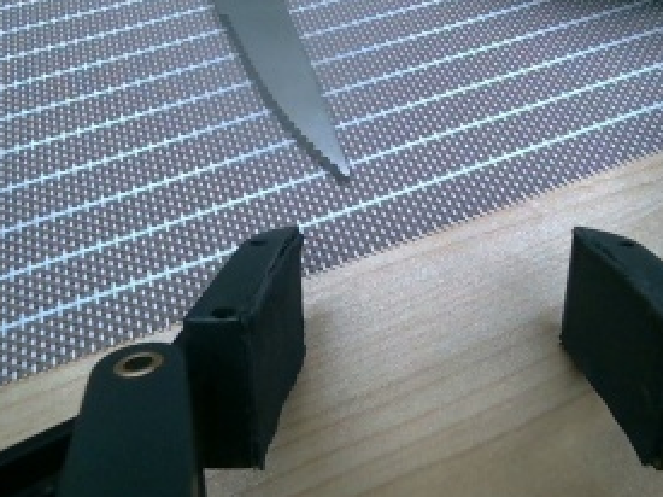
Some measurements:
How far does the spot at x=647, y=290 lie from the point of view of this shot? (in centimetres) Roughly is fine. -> Roughly 7 centimetres from the viewpoint.
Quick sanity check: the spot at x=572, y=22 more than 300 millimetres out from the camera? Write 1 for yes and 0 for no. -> 0
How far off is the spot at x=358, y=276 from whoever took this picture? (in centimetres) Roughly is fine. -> Somewhere near 11 centimetres.
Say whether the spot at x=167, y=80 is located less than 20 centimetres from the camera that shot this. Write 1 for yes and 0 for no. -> 1
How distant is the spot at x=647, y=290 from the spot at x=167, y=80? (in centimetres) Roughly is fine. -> My estimate is 13 centimetres.
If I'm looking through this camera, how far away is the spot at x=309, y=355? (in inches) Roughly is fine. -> Looks like 4 inches.
